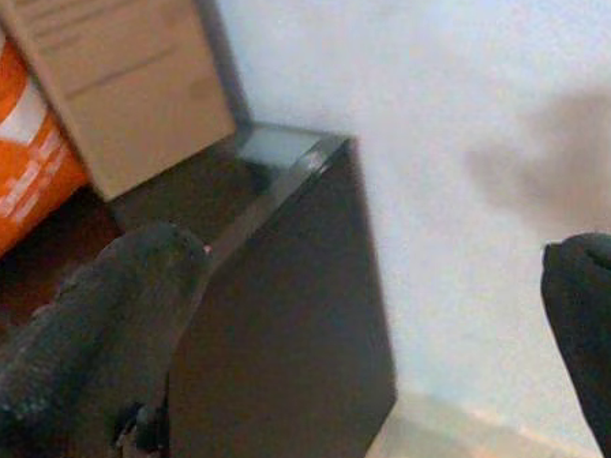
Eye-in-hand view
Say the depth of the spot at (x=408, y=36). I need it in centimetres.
Depth: 51.5 cm.
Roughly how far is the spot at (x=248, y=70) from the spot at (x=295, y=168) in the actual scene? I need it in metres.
approx 0.156 m
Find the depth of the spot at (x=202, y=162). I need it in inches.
24.7 in.
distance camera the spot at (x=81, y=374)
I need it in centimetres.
The spot at (x=81, y=374) sits about 6.3 cm away.
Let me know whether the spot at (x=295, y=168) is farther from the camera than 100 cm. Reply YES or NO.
NO
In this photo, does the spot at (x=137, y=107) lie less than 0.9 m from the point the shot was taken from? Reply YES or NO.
YES
